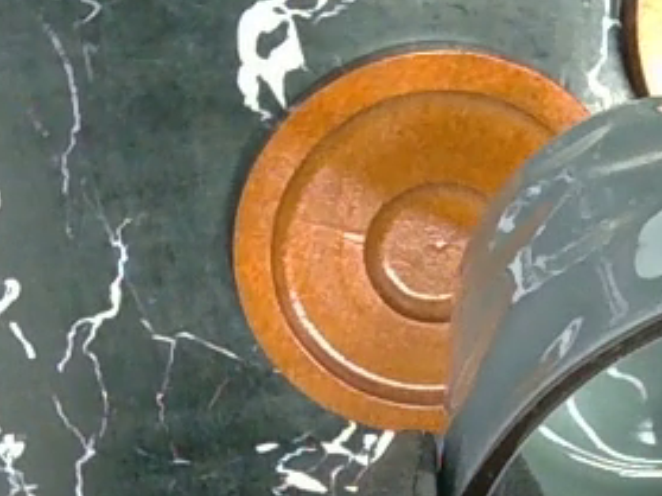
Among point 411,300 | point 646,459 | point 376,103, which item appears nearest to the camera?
point 646,459

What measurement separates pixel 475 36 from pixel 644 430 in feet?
0.423

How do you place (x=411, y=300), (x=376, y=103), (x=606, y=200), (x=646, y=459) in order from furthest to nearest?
(x=411, y=300)
(x=376, y=103)
(x=646, y=459)
(x=606, y=200)

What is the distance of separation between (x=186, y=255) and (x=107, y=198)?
0.025 metres

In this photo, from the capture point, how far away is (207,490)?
312mm

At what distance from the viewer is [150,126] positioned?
0.903ft

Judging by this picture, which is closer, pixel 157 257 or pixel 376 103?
pixel 376 103

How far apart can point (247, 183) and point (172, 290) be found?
0.137ft

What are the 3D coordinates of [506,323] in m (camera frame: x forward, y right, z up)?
(0.126, 0.022, -0.009)

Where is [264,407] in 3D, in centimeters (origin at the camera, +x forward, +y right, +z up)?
(30.3, -1.8, -4.7)

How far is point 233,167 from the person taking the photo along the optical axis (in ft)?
0.918

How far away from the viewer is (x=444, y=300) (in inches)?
11.33

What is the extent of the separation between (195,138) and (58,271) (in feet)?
0.171

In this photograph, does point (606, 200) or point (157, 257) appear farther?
point (157, 257)

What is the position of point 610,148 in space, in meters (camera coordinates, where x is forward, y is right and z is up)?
(0.151, 0.042, 0.015)

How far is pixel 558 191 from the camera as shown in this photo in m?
0.148

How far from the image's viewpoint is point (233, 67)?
0.271 meters

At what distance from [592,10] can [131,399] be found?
16.7 cm

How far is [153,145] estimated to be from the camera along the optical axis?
0.908ft

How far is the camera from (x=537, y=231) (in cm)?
14.0

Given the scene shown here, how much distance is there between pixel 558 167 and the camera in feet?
0.510
